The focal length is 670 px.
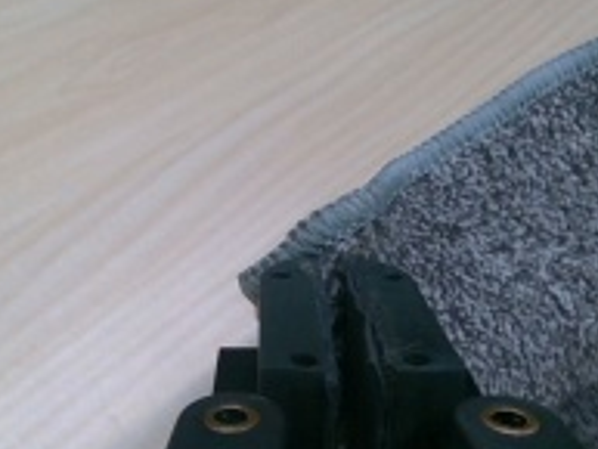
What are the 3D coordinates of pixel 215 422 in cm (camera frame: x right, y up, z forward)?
(-0.9, -2.1, 7.0)

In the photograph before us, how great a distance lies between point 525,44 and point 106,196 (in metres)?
0.240

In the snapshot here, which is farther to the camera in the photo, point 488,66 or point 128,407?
point 488,66

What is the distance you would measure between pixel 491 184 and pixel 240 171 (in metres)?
0.169

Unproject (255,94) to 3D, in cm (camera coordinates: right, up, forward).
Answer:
(-2.0, 5.9, 31.5)

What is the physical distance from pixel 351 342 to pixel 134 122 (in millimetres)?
224

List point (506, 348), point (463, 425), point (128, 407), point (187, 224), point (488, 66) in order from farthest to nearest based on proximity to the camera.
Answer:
point (488, 66), point (187, 224), point (128, 407), point (506, 348), point (463, 425)

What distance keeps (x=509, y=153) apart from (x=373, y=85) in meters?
0.213

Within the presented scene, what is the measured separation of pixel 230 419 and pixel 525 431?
0.031m

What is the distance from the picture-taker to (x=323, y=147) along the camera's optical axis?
29.6 centimetres

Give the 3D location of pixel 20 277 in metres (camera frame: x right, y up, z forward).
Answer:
(-0.097, -0.018, 0.230)

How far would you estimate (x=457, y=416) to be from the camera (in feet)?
0.230

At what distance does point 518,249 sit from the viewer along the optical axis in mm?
119

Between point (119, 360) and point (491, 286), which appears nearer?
point (491, 286)

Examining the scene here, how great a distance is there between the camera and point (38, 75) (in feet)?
1.003

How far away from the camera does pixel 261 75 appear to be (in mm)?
325

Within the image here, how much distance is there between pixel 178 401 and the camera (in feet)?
0.674

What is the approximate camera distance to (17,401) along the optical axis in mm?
199

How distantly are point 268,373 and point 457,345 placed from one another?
0.045 meters

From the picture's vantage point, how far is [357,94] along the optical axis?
0.324 m

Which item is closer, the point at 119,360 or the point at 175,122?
the point at 119,360

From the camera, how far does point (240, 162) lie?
11.13 inches

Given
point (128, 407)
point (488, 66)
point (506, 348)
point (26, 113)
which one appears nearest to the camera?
point (506, 348)
